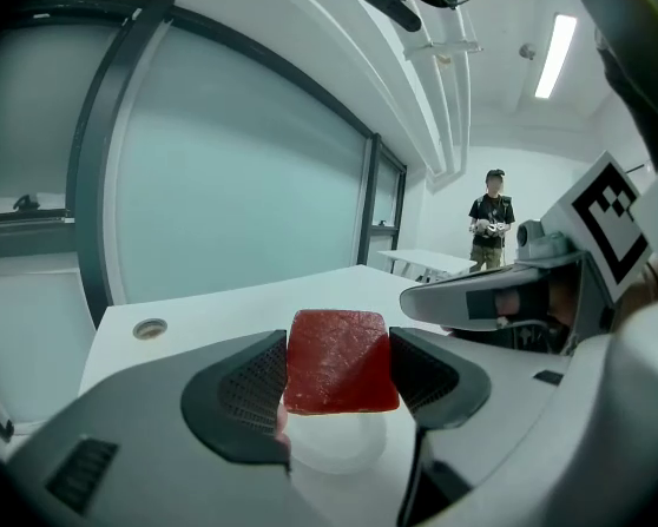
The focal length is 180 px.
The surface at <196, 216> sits 612 mm from the camera.
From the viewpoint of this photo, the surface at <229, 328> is 309 mm away.
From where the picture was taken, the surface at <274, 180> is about 835 mm away.
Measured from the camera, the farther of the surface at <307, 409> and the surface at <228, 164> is the surface at <228, 164>.
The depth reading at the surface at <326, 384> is 84 mm.
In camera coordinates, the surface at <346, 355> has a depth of 91 mm.
